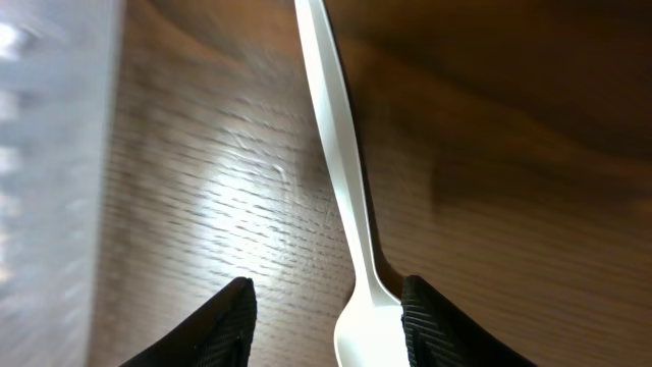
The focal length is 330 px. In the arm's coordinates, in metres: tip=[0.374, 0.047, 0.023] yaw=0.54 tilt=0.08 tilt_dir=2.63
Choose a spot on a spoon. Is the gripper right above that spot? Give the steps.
Spoon: pixel (334, 174)
Where the gripper would land: (327, 239)
Gap right in the picture ≈ 0.003 m
Gap up in the picture ≈ 0.026 m
Picture right, in the arm's axes = (cos(yaw), sin(yaw)) = (cos(0.54), sin(0.54)) = (0.858, 0.514)
Picture up, in the arm's axes = (-sin(yaw), cos(yaw)) = (-0.514, 0.858)
Move = gap right · picture right + gap up · picture up = 0.003 · (0.858, 0.514) + 0.026 · (-0.514, 0.858) = (-0.011, 0.024) m
New position = tip + move = (0.374, 0.047) + (-0.011, 0.024) = (0.363, 0.071) m
Length of the move = √((-0.011)² + 0.024²) = 0.026 m
Lined up (within 0.02 m)? 0.026 ≥ 0.02, so no
